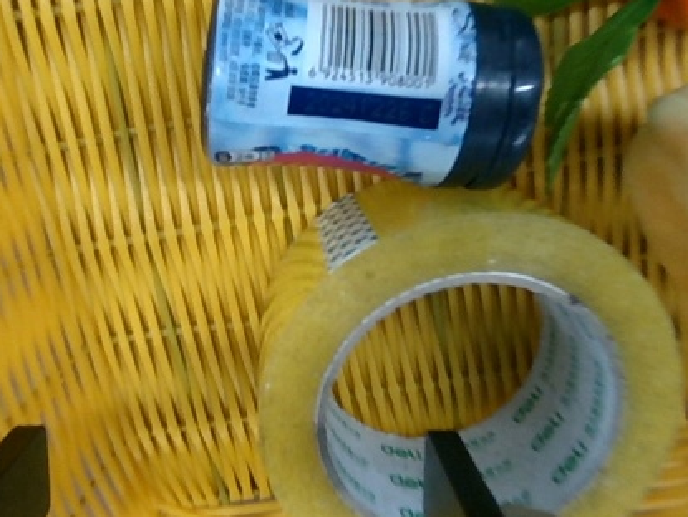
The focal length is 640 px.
In this picture, how far from the camera is the blue-white label located at (373,101), in centimeters? Leave out the unit.
Answer:
14.7
What's the camera depth reading for the tape located at (473,375), in centimeters? Leave out the unit.
Answer:
22.4
Which of these is closer to the viewer: the spot at pixel (50,60) or the spot at pixel (277,130)?
Answer:
spot at pixel (277,130)
